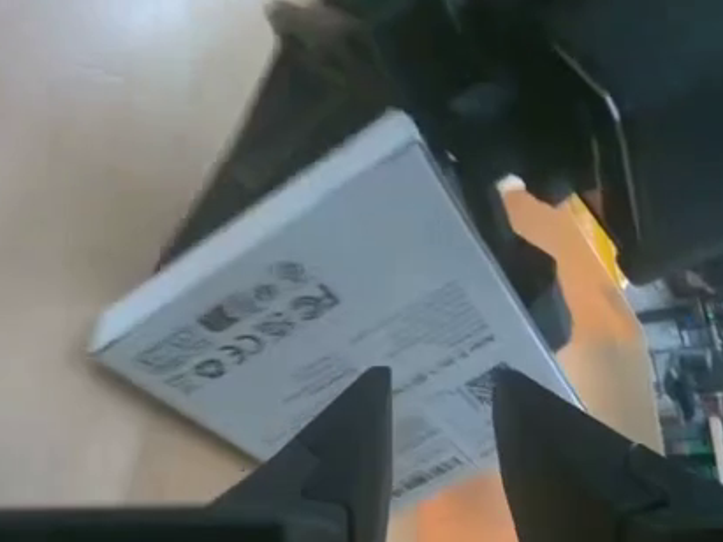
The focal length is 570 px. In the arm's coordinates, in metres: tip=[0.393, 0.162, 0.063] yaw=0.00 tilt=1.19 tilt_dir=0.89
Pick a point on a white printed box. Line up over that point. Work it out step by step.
White printed box: at (312, 254)
Going straight down, the gripper lands at: (174, 448)
Offset right in the image ≈ -0.017 m, ignoring height (the point only appears right of the landing spot because of the viewpoint)
Offset up in the image ≈ 0.031 m
Image right, in the arm's axes = (cos(yaw), sin(yaw)) = (cos(0.00), sin(0.00)) = (1.000, 0.000)
Image up, in the arm's axes = (-sin(yaw), cos(yaw)) = (0.000, 1.000)
Move = offset right · image right + offset up · image up = -0.017 · (1.000, 0.000) + 0.031 · (0.000, 1.000) = (-0.017, 0.031) m
Goal = tip + move = (0.393, 0.162) + (-0.017, 0.031) = (0.376, 0.193) m
Length of the move = √((-0.017)² + 0.031²) = 0.035 m
Lined up before the move (within 0.02 m)? 0.035 ≥ 0.02, so no
